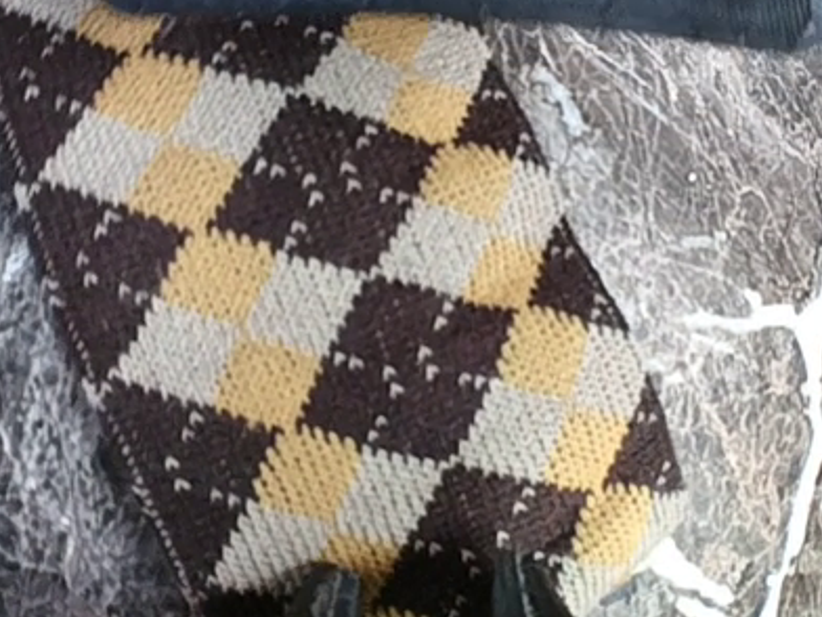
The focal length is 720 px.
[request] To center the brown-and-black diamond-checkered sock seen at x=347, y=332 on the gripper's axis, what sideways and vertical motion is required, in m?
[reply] left by 0.011 and up by 0.029
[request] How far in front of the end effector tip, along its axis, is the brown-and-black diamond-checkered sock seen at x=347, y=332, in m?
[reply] 0.020
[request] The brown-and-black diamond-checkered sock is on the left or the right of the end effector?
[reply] left
